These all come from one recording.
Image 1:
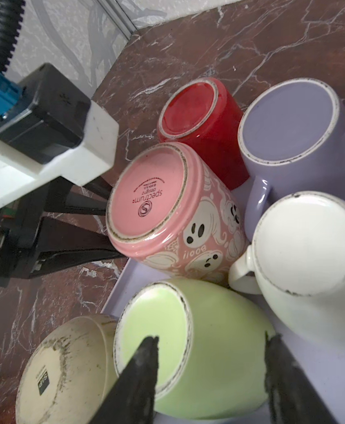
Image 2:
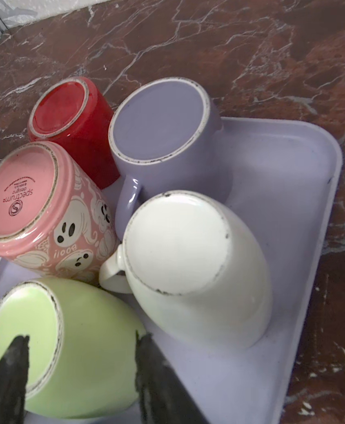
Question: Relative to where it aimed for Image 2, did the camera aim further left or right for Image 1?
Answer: left

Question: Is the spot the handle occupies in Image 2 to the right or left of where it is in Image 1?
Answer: left

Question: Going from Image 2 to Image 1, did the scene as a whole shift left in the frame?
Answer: no

